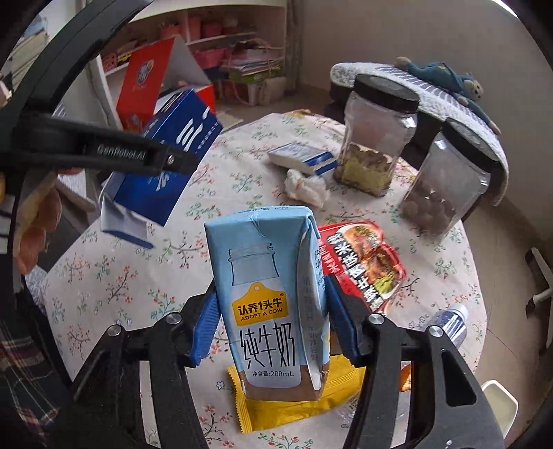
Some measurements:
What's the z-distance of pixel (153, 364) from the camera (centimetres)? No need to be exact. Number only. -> 5
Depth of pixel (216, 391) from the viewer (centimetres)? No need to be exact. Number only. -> 16
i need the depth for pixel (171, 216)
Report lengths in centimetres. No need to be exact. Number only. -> 29
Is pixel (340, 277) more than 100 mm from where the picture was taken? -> Yes
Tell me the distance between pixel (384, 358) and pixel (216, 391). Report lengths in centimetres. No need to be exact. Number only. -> 20
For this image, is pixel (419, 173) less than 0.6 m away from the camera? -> Yes
